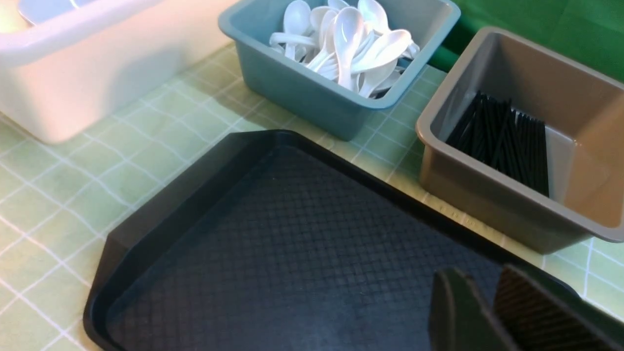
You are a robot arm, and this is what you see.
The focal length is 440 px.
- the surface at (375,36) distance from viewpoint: 621 millimetres.
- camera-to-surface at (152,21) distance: 484 millimetres.
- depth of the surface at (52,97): 439 millimetres.
